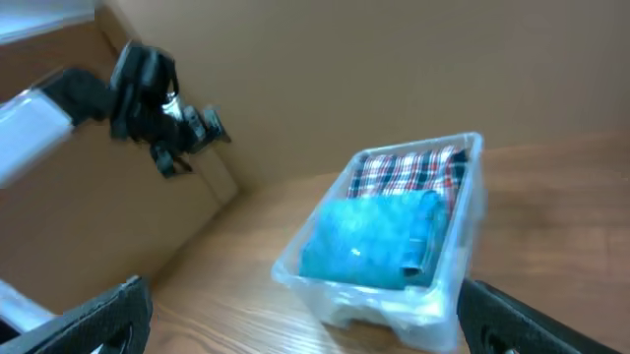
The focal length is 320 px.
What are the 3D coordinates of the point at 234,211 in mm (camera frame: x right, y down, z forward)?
(-282, 132, 1165)

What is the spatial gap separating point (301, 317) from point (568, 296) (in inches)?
16.36

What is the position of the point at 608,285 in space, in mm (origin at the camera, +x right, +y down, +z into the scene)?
(382, 141, 407)

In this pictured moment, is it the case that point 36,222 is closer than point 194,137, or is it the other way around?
point 194,137

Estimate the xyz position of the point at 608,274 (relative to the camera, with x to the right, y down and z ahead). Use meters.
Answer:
(0.392, 0.131, 0.419)

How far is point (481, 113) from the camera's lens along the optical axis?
0.733 metres

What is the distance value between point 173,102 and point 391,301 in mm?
445

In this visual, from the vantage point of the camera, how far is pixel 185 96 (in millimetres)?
1139

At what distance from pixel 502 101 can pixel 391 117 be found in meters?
0.254

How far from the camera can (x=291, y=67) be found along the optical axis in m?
0.876

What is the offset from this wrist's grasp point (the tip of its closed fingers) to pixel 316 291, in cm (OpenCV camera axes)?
(0.7, 14.0, 38.6)

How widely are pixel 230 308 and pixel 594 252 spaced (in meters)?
0.669

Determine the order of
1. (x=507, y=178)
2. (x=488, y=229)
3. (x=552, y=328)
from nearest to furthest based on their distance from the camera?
(x=552, y=328), (x=488, y=229), (x=507, y=178)

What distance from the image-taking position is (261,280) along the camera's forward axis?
2.454ft

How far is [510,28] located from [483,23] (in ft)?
0.160

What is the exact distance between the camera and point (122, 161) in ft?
3.266

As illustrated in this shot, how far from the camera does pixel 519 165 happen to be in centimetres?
67.6

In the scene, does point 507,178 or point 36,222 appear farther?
point 36,222

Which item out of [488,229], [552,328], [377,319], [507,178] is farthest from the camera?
[507,178]

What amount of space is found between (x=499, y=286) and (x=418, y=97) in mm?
467

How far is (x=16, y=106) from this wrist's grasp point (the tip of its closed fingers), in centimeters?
43.2

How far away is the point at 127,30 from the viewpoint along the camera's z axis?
1.059m

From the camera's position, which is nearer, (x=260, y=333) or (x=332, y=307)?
(x=332, y=307)

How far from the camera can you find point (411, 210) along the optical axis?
1.635 feet

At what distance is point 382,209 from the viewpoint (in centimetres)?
53.8

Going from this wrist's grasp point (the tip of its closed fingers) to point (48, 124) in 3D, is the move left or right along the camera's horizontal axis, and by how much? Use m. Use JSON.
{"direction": "left", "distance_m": 0.306}

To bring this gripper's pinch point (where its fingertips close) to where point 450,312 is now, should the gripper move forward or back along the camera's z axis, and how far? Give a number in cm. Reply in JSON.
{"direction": "forward", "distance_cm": 30.5}
